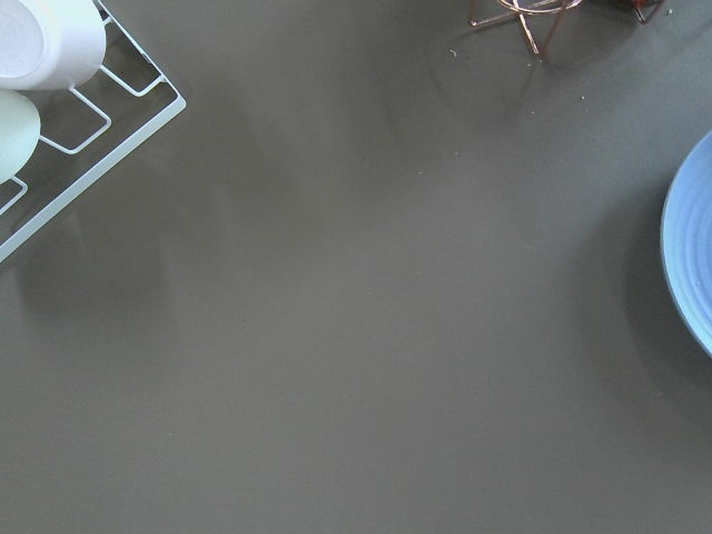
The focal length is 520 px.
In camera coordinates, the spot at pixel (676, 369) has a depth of 36.5 cm.
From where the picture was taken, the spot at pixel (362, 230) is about 40.0 cm away.
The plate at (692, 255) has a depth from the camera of 37.0 cm.
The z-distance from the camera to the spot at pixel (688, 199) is 36.6 cm.
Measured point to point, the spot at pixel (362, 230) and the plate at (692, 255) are 24.0 cm apart.
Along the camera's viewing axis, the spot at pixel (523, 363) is 37.3 cm out.
